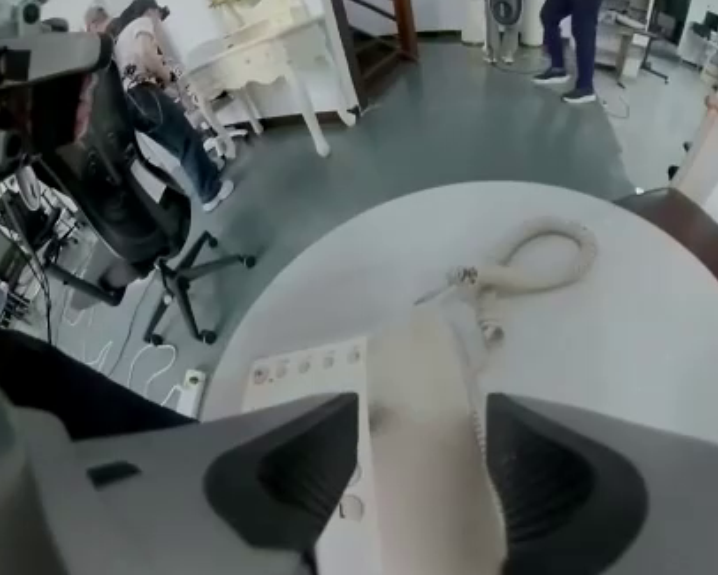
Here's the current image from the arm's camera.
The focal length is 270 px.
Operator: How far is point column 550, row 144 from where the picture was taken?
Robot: Close to 112.8 centimeters.
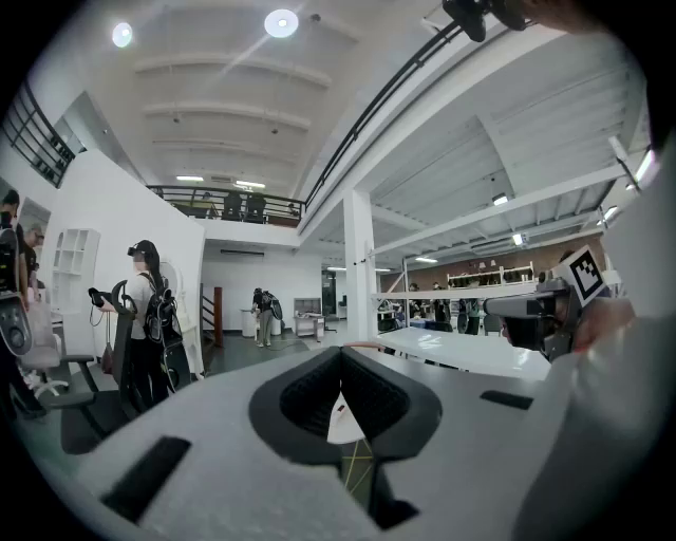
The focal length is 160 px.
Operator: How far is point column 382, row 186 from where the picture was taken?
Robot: Close to 206.4 centimeters.
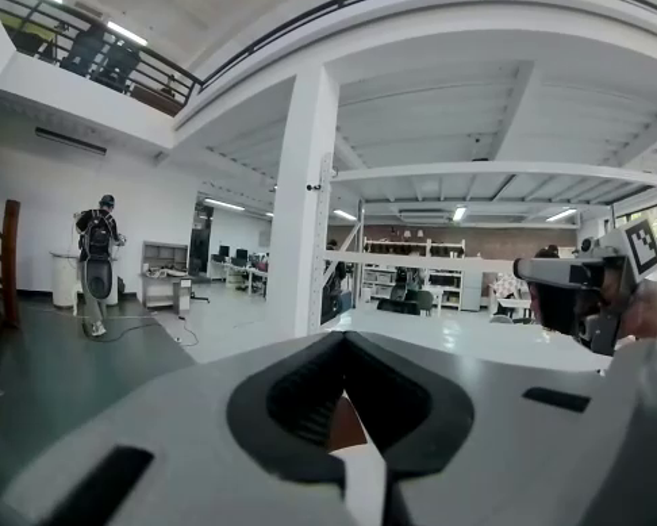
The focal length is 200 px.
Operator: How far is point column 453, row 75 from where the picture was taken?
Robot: Close to 102.7 centimeters.
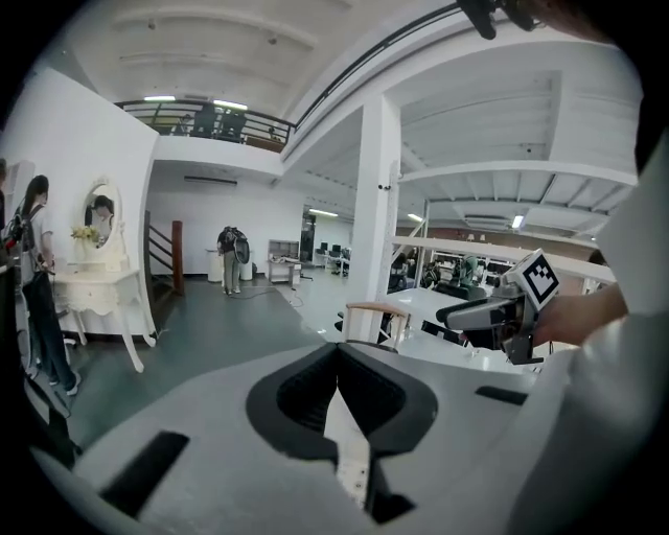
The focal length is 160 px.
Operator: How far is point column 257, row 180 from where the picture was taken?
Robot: Close to 357.6 centimeters.
